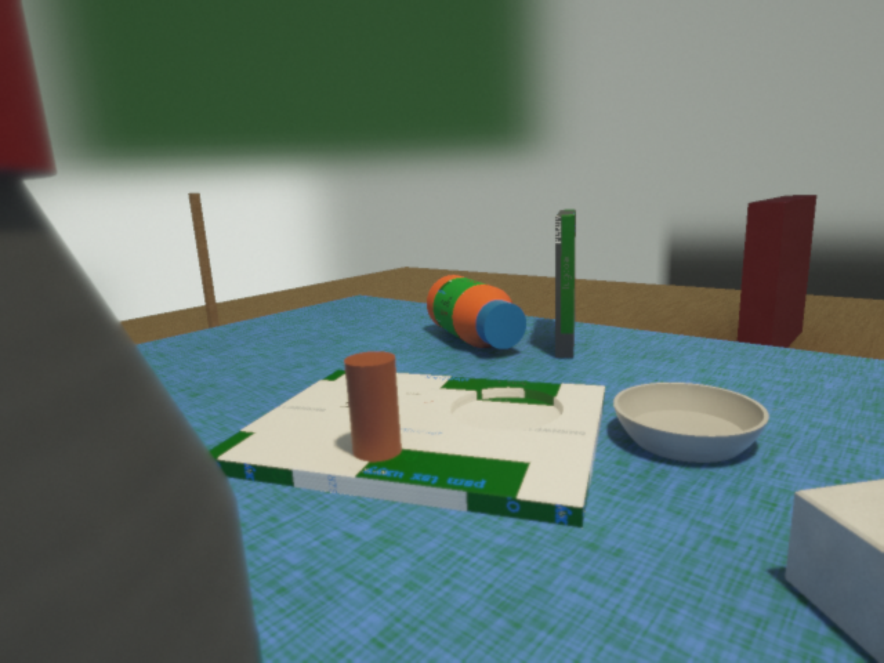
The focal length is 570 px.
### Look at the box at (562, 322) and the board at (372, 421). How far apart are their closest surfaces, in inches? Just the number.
2.7

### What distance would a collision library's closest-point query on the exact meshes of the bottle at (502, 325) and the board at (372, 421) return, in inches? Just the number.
2.2

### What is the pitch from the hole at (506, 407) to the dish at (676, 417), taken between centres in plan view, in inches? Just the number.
3.0

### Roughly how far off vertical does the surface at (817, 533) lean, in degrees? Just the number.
0

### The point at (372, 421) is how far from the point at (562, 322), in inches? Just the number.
7.0

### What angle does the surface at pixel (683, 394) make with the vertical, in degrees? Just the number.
23

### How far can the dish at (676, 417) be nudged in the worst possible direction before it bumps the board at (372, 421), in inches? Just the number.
0.3

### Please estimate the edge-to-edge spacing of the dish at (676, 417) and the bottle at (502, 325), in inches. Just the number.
4.4

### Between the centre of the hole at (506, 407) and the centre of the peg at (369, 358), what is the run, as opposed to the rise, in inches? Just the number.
2.7

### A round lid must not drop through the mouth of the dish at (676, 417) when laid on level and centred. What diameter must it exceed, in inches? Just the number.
2.2

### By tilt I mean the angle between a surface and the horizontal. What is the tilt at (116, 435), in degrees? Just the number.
69

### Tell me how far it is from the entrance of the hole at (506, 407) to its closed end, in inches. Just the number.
0.2

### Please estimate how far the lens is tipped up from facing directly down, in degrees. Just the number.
76

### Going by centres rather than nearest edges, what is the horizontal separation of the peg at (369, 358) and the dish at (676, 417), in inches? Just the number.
5.1

